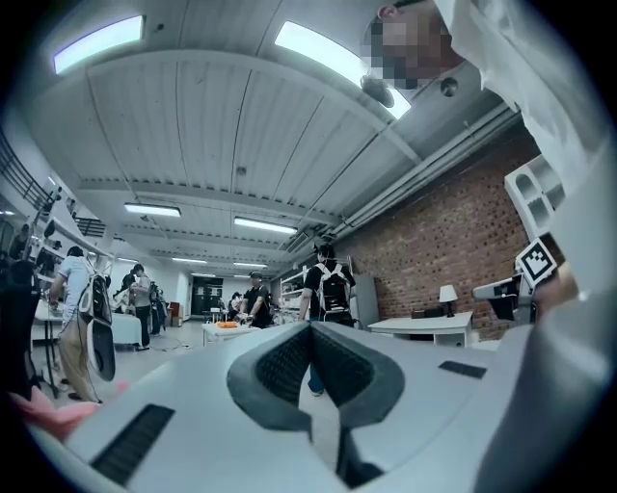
Looking at this photo, what's the depth of the surface at (264, 204)? Tell me briefly.
Answer:
Roughly 8.2 ft.
Estimate how far from the lens the surface at (336, 153) is. Answer in a sentence.
Answer:
I'd say 5.7 ft.
Farther one, the surface at (215, 254) or the surface at (367, 138)? Answer in a sentence.
Answer:
I think the surface at (215, 254).
Could you work out the distance between the surface at (367, 138) and the surface at (184, 204)? Tell me briefly.
Answer:
Roughly 11.0 ft.
The surface at (335, 226): less than 20 ft from camera? True or false?
Answer:
True
Tell me the distance from the viewpoint to the surface at (184, 204). Tell me briefly.
Answer:
Depth: 7.7 ft.
Give the 3D distance separating the surface at (336, 153) and the surface at (335, 226). Tell me briefly.
Answer:
~5.5 ft
